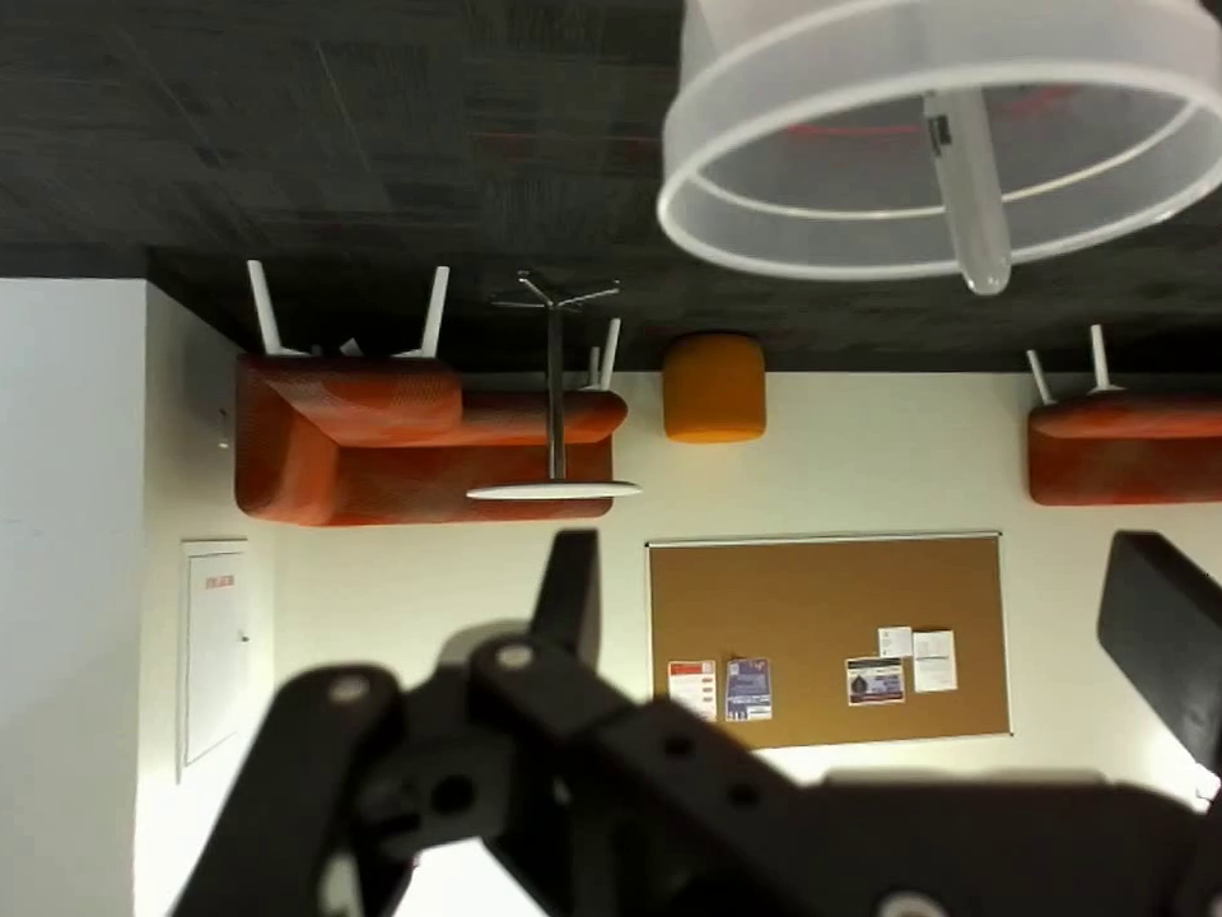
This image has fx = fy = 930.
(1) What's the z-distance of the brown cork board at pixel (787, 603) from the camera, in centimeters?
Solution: 455.7 cm
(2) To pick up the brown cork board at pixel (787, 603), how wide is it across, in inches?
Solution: 38.8 in
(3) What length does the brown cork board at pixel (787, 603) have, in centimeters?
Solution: 177.9 cm
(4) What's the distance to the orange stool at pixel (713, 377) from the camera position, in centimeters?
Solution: 421.4 cm
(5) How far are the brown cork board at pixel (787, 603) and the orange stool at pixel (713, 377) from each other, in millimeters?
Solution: 1184 mm
